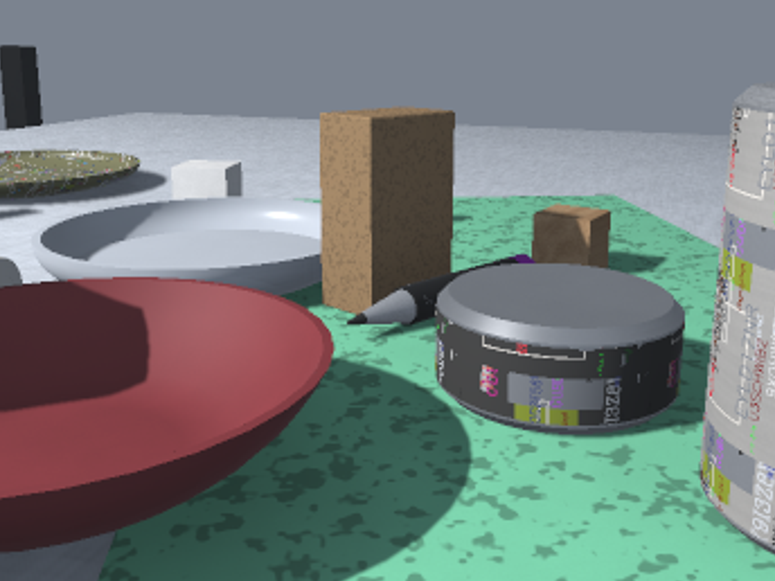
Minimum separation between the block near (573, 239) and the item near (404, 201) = 6 centimeters
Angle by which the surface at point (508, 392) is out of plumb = 0°
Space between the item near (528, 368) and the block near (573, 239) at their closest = 10 centimeters
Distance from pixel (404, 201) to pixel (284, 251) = 12 centimeters
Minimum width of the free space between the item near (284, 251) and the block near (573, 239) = 9 centimeters
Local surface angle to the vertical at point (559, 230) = 1°
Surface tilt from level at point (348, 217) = 90°
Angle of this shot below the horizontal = 17°
